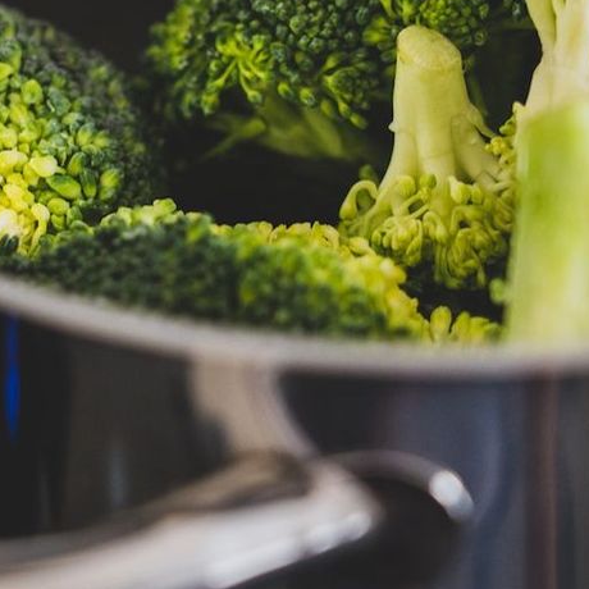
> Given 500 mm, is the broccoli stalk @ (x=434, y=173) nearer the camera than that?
Yes.
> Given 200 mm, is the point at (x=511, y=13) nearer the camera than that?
No.
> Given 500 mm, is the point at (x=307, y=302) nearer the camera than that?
Yes.
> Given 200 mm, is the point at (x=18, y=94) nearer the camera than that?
No.
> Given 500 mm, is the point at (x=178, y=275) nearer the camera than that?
Yes.
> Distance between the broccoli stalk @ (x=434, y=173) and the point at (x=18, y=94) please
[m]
0.059 m.
